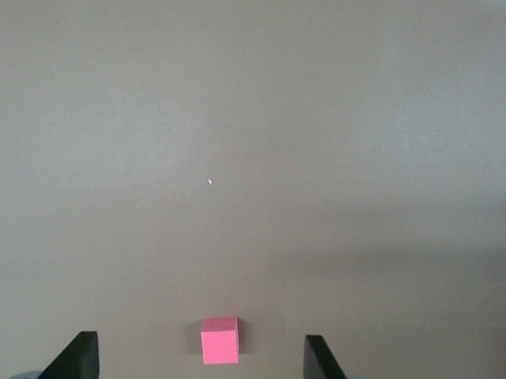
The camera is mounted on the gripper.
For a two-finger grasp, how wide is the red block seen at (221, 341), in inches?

2.5

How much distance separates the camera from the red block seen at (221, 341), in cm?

60.0

